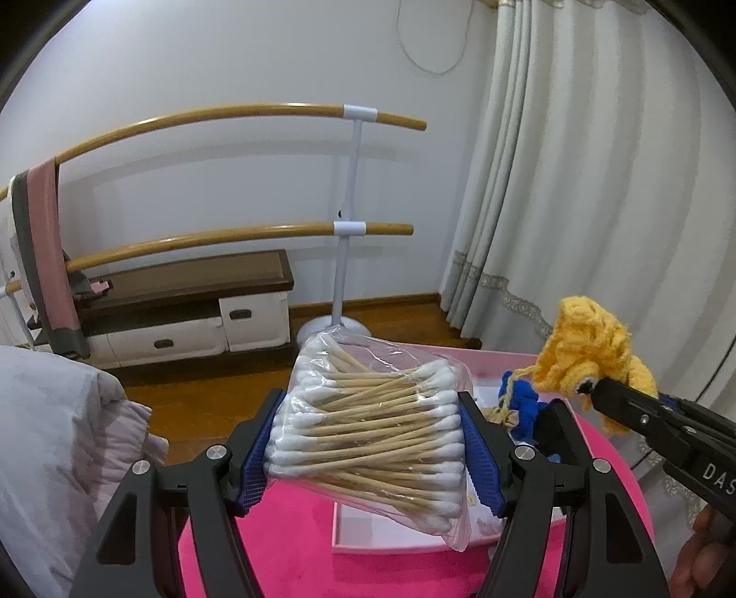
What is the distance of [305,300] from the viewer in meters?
1.62

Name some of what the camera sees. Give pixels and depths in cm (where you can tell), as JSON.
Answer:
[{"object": "yellow toy", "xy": [589, 350]}, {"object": "pink box", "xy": [414, 545], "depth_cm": 23.0}, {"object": "low cabinet", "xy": [184, 313], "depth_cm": 107.5}]

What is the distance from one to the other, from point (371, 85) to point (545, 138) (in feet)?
2.66

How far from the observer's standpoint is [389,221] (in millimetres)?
1499

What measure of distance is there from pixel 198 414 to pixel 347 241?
3.284ft

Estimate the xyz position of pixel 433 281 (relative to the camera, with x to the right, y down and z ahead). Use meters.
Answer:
(0.425, -0.265, 1.887)

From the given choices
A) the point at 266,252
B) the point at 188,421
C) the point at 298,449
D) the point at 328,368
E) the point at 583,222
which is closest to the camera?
the point at 298,449

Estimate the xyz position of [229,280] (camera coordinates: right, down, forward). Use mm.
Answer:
(-586, -171, 1104)

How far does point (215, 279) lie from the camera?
1093 mm

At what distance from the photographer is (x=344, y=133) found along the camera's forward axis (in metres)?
1.10

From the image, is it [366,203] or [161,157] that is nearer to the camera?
[161,157]

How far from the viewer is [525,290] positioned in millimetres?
1199

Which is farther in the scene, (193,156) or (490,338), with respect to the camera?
(490,338)

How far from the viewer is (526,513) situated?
49 mm

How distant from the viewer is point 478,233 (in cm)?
138.2

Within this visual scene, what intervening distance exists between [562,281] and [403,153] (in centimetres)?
96.1

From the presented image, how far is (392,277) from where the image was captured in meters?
1.77

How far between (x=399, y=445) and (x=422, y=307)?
1.85 meters
